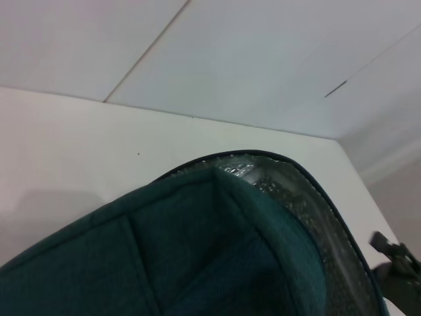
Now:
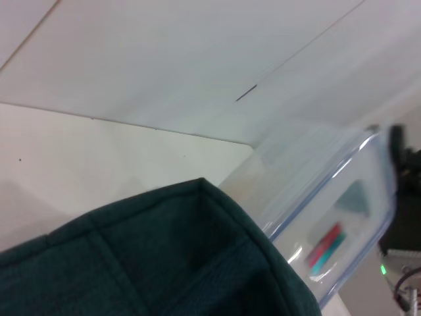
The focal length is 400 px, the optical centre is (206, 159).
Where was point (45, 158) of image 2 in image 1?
[157, 152]
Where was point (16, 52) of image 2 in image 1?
[138, 63]
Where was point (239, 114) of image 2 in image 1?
[327, 110]
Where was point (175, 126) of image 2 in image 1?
[263, 122]
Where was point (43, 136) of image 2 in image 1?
[155, 133]
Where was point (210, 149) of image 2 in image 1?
[296, 144]
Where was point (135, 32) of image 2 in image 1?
[235, 40]
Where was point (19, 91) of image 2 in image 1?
[137, 95]
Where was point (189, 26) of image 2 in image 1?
[284, 31]
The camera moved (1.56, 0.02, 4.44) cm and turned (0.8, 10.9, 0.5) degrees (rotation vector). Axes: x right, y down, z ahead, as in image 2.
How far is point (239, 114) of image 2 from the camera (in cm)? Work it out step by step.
In image 1: (327, 110)
Lens distortion: small
Corrected for the turn = (327, 110) rotated by (-0.8, -10.9, -0.5) degrees = (247, 117)
Disparity in x = 247 − 239 = 8 px, too small to triangulate
Depth ≈ 71.0 cm
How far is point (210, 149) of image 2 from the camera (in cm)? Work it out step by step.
In image 1: (296, 144)
Lens distortion: small
Corrected for the turn = (296, 144) rotated by (-0.8, -10.9, -0.5) degrees = (218, 149)
Disparity in x = 218 − 210 = 8 px, too small to triangulate
Depth ≈ 73.0 cm
